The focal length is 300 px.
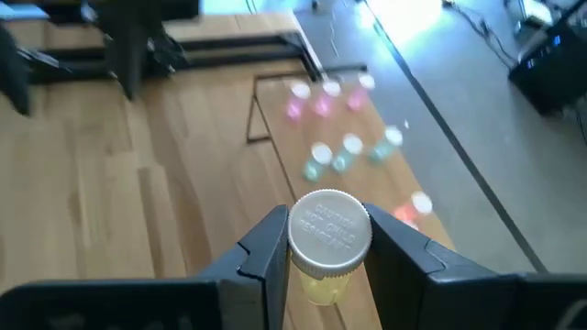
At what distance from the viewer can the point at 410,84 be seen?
2124 millimetres

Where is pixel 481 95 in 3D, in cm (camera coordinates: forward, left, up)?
(224.8, -138.1, 53.0)

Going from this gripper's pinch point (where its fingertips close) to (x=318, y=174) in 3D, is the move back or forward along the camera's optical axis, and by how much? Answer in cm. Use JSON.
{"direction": "forward", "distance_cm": 29.7}

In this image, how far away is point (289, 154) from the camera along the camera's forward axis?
43.2cm

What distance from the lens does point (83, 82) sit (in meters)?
0.576

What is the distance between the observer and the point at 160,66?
609 mm

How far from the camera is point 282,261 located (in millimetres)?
83

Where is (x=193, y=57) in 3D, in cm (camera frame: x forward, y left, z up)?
(65.9, 23.6, 24.1)

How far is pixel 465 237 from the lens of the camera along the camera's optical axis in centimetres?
161.0

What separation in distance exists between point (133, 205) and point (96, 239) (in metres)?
0.070

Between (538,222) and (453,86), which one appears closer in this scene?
(538,222)

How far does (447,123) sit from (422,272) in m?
2.204

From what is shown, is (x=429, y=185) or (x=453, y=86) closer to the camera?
(x=429, y=185)

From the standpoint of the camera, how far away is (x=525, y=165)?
1997mm

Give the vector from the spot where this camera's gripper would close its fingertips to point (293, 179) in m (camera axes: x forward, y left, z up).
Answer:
(0.305, 0.020, -0.001)

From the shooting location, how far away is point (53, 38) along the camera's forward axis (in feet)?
1.991

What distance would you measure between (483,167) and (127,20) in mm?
2136

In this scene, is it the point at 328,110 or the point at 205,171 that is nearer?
the point at 328,110

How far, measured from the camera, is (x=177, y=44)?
0.637 metres

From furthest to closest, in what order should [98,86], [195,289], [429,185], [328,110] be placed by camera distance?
[429,185], [98,86], [328,110], [195,289]

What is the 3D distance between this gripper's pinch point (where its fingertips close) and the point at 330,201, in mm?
17

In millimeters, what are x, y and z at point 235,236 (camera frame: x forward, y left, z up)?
(505, 110, -120)

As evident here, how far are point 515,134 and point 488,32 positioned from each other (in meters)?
1.146

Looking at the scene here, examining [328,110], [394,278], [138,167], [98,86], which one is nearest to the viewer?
[394,278]

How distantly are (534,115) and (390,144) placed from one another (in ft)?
8.360

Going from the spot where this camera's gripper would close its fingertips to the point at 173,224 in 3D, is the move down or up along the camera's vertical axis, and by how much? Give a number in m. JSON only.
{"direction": "down", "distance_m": 0.079}

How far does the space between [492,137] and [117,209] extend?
2.285m
